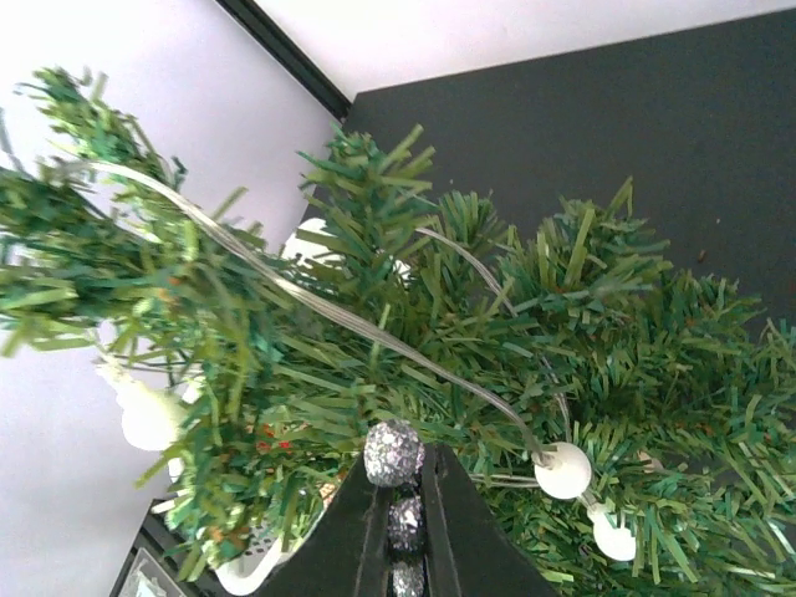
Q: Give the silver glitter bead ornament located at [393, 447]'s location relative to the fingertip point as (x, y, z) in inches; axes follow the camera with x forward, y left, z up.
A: (-0.9, 0.1, 0.5)
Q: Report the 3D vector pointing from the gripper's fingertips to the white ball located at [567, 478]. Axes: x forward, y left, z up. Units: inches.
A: (1.5, -1.8, -0.6)
